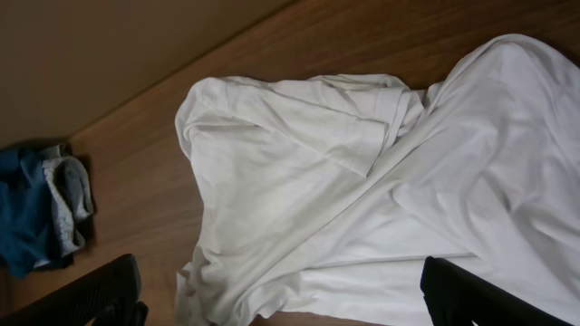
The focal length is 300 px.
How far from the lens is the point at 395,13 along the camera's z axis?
303mm

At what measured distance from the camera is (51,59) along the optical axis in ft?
1.181

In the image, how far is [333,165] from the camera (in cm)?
32.0

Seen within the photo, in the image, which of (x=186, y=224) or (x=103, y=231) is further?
(x=103, y=231)

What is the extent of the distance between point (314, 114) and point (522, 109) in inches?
7.33

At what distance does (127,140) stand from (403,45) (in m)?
0.473

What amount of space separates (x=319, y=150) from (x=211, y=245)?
0.627 ft

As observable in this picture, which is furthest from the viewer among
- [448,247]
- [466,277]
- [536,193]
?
[448,247]

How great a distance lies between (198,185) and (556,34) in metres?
0.403

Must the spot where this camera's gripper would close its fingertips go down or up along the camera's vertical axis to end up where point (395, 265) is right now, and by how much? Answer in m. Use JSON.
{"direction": "down", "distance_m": 0.071}

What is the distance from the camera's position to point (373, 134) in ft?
0.952

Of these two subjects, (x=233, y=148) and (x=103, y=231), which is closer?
(x=233, y=148)

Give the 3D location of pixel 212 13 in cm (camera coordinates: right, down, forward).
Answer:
(-8.9, -17.8, 34.9)

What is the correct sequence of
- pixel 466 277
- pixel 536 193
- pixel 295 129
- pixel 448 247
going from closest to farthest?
pixel 466 277, pixel 536 193, pixel 448 247, pixel 295 129

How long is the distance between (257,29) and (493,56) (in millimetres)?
270

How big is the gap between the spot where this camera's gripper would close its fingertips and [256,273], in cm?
28.5

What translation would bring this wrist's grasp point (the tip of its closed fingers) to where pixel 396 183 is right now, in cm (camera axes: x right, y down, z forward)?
(11.0, -1.3, 20.0)

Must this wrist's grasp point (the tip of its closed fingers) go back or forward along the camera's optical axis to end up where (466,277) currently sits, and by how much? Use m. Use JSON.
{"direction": "back", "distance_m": 0.019}

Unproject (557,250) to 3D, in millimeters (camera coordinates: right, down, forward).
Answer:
(221, 72, 238)

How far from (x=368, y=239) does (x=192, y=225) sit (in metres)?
0.265

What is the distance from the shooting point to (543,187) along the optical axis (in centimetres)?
24.1

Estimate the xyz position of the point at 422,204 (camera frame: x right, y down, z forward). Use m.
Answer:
(0.132, 0.041, 0.286)

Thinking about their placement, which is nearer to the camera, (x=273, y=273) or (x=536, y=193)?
(x=536, y=193)

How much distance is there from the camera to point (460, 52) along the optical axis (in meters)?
0.274

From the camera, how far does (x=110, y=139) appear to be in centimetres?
55.3

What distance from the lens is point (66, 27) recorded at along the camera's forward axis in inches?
12.32

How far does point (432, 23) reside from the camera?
286 millimetres
